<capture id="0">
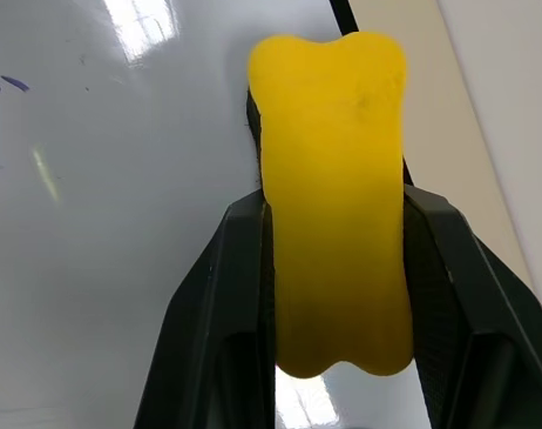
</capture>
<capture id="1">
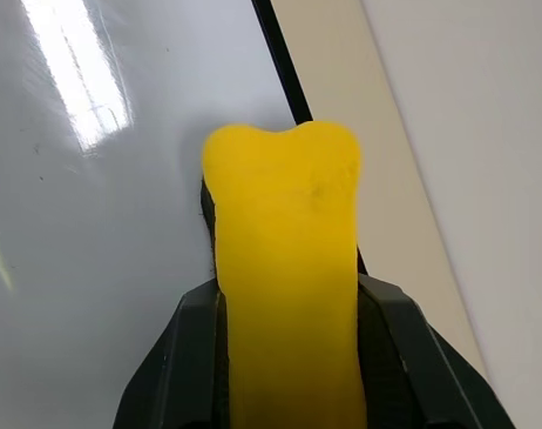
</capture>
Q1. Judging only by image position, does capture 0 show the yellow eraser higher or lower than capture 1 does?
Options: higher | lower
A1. higher

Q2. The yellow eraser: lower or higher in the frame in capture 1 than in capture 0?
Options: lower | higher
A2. lower

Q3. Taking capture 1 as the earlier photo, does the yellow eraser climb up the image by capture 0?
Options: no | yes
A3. yes

